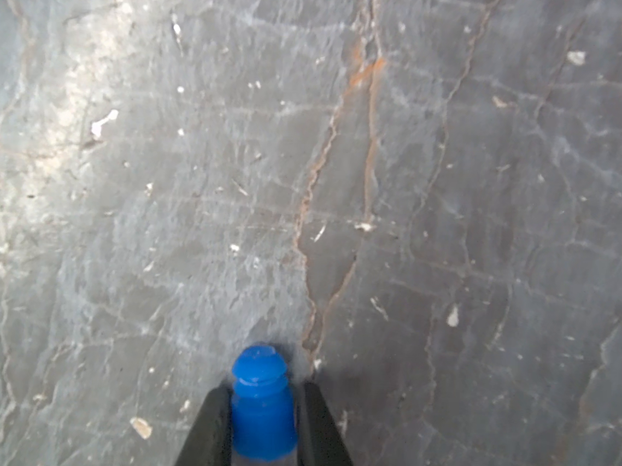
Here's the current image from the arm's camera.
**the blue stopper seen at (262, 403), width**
Something like 1.6 centimeters.

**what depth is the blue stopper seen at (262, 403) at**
It's 9.1 centimeters away.

